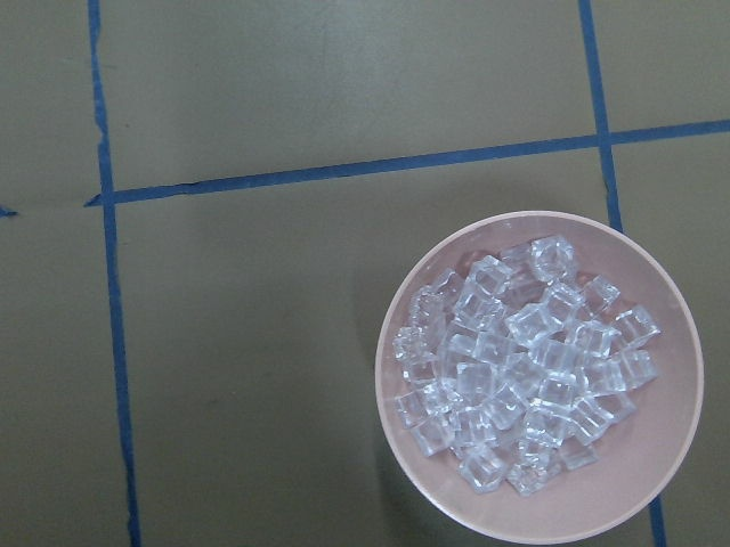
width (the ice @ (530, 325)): 3.0cm
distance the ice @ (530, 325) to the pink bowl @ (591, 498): 11.7cm
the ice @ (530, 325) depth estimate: 36.7cm
